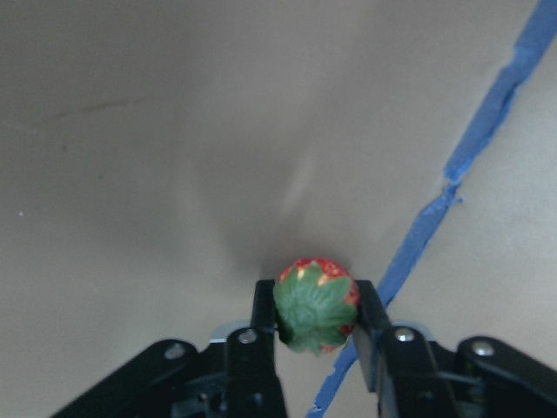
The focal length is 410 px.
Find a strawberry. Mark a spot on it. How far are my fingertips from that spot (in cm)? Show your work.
Where the fingertips would meet: pixel (314, 306), depth ≈ 15.9 cm
Strawberry: pixel (316, 293), depth ≈ 12.8 cm
Ahead = object depth - fingertip depth = 12.8 - 15.9 = -3.1 cm
Right of the fingertips ≈ -0.2 cm
Down from the fingertips ≈ -1.2 cm
Distance = sqrt(ahead^2 + right^2 + down^2) = sqrt((-3.1)^2 + (-0.2)^2 + (-1.2)^2) = 3.3 cm
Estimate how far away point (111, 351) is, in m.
0.170
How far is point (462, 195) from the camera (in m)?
0.137
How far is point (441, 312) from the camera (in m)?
0.173
